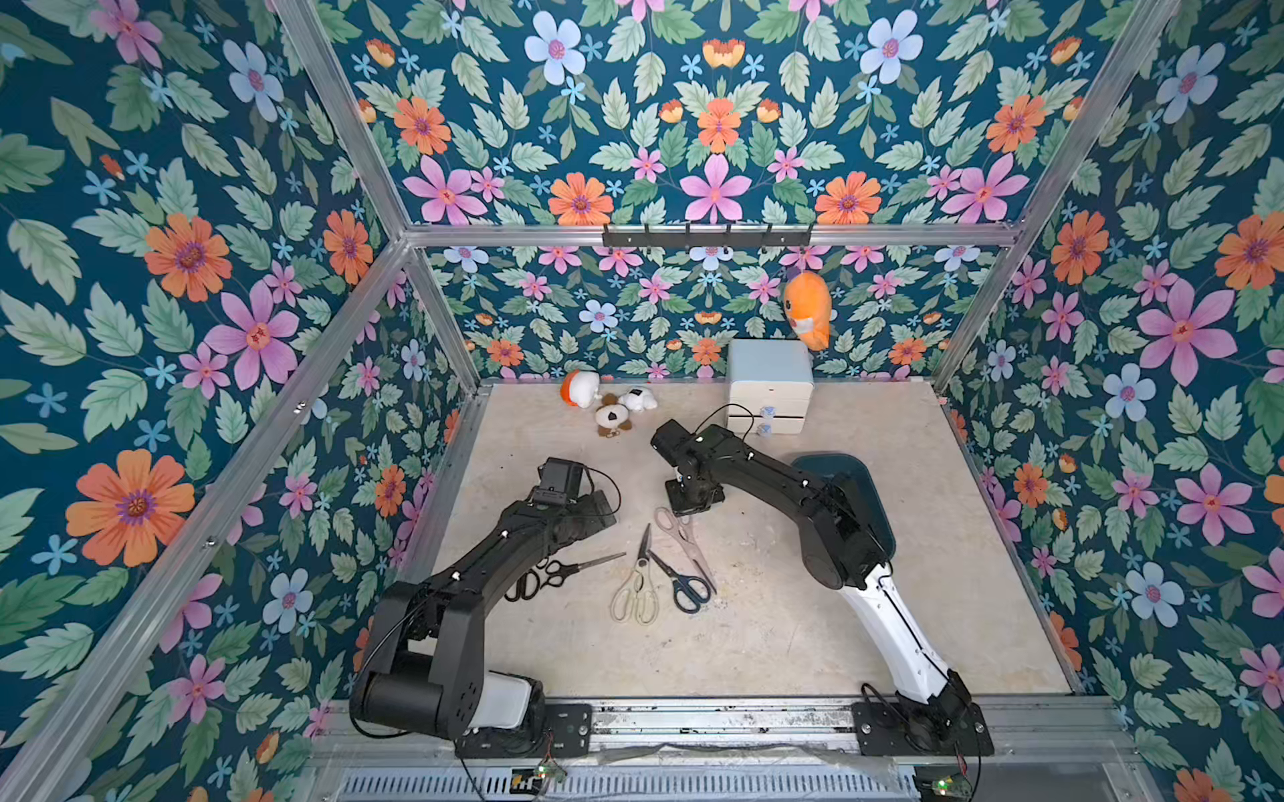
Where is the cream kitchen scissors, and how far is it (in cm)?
(638, 600), 87.8 cm
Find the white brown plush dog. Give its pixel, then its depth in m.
(612, 416), 1.113 m
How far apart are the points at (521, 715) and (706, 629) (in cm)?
33.4
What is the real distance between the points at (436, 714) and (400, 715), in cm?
3.3
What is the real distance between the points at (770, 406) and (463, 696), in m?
0.775
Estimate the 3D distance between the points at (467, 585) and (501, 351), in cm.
82.7
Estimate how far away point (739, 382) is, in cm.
101.6
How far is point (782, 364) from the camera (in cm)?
103.5
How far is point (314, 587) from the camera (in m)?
0.763
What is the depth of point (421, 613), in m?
0.472
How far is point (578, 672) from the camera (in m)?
0.811
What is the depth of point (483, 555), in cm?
53.8
